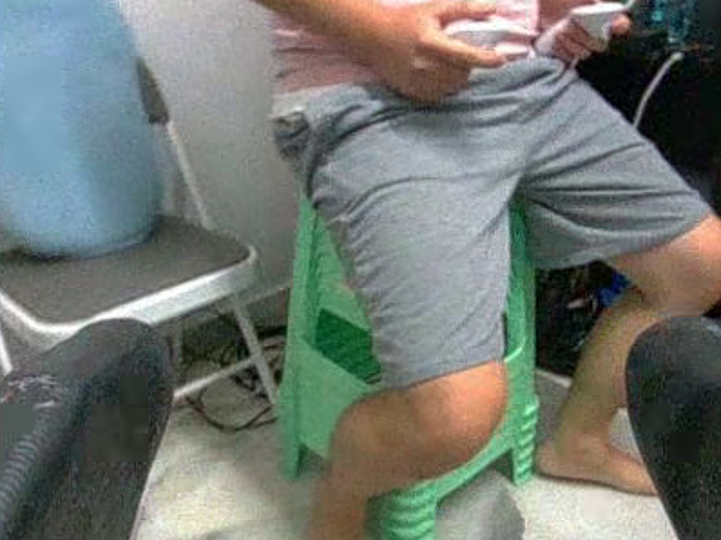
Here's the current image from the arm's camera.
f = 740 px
<question>Give the 3D distance separating the point at (524, 289) and the point at (578, 19).</question>
<answer>14.8 inches</answer>
<question>Depth of the point at (352, 511) from the viewer?</question>
<answer>37.4 inches</answer>
<question>Which sits closer to the camera, the point at (582, 356) or the point at (578, 19), in this frame?</question>
<answer>The point at (578, 19)</answer>
